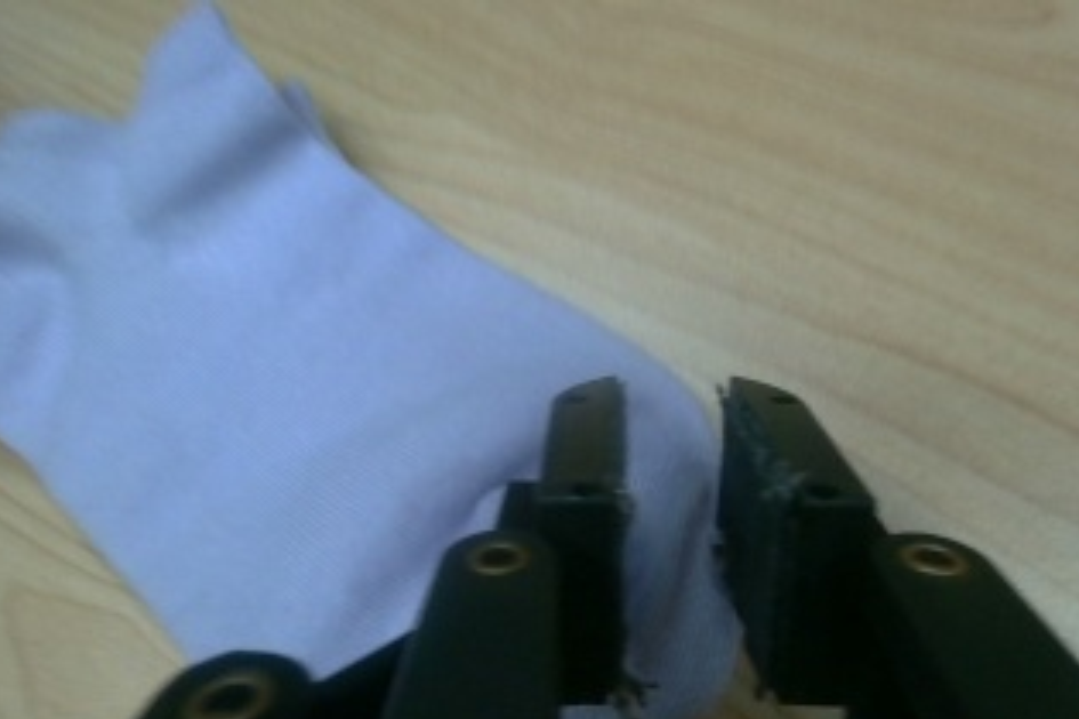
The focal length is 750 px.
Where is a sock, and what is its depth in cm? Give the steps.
Location: (265, 374)
Endpoints: (154, 614), (454, 240)
Apparent size = √((454 - 154)² + (614 - 240)²) = 479 px
Real size ≈ 8.3 cm
Distance from the camera = focal length × real size / apparent size = 750 × 8.3 / 479 = 13.0 cm
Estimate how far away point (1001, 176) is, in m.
0.149
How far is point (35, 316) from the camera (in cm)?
14.3
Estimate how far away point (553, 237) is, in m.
0.155
